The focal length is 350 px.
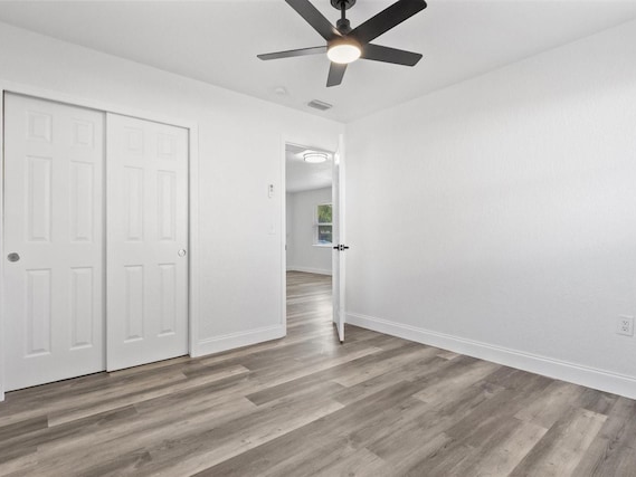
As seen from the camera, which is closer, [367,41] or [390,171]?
[367,41]

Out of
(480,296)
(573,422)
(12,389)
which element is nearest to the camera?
(573,422)

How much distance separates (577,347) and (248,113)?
11.3 feet

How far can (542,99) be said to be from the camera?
8.71ft

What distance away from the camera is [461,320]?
3190 mm

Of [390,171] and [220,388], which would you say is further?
[390,171]

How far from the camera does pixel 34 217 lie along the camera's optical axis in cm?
254

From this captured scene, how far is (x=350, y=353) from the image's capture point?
3206 millimetres

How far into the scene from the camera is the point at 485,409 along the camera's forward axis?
7.02ft

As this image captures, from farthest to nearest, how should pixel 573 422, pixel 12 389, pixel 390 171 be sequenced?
pixel 390 171, pixel 12 389, pixel 573 422

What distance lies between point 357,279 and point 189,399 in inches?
94.5

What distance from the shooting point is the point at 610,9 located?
213cm

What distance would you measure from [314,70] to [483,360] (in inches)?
114

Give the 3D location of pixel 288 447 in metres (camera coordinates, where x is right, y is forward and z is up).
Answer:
(-0.15, 1.79, -1.07)

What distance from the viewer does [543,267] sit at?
105 inches

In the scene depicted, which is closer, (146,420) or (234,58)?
(146,420)

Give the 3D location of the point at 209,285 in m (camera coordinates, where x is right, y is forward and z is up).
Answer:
(-1.00, 3.28, -0.44)

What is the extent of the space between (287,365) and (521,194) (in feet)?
7.80

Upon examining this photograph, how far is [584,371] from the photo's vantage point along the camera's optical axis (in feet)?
8.03

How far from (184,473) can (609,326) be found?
2.76 meters

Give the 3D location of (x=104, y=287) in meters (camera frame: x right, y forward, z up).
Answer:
(-1.68, 2.82, -0.39)

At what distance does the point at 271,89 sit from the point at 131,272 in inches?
81.2

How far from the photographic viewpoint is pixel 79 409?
2212mm
